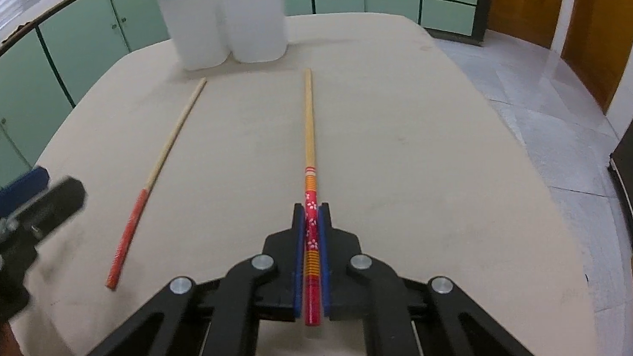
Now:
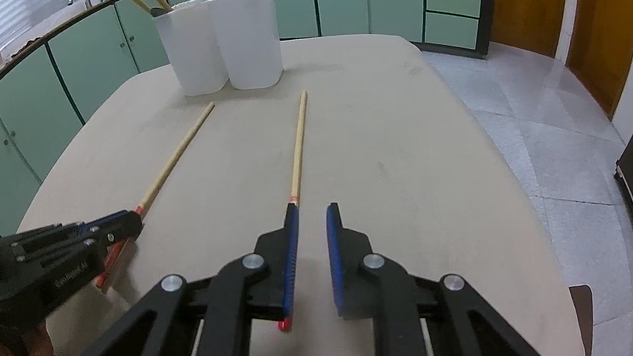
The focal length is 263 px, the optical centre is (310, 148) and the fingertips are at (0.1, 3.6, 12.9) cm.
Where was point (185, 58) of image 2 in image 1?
[186, 30]
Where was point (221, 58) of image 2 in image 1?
[225, 30]
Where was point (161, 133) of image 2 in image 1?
[160, 109]
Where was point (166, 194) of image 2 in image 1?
[167, 170]
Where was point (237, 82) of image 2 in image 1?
[241, 55]
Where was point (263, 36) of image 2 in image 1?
[271, 7]
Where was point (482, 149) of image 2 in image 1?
[501, 129]
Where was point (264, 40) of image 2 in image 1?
[272, 12]
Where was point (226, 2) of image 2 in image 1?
out of view
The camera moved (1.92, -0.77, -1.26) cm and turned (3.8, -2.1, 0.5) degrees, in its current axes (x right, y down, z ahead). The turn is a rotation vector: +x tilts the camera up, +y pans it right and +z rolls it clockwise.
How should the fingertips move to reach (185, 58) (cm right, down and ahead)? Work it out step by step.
Match in image 1: (186, 30)
Lens distortion: too large to triangulate
Depth by eye ≈ 28.7 cm
Right of the camera ≈ -15.7 cm
Down from the camera ≈ -11.2 cm
From the fingertips = (right, down, depth) - fingertips = (-15.7, -11.2, 28.7) - (0.1, 3.6, 12.9) = (-15.8, -14.8, 15.8) cm
Between the fingers? no
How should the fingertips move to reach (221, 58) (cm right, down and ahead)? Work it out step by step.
Match in image 1: (225, 30)
Lens distortion: too large to triangulate
Depth by eye ≈ 30.5 cm
Right of the camera ≈ -11.3 cm
Down from the camera ≈ -11.4 cm
From the fingertips = (right, down, depth) - fingertips = (-11.3, -11.4, 30.5) - (0.1, 3.6, 12.9) = (-11.4, -15.0, 17.6) cm
Between the fingers? no
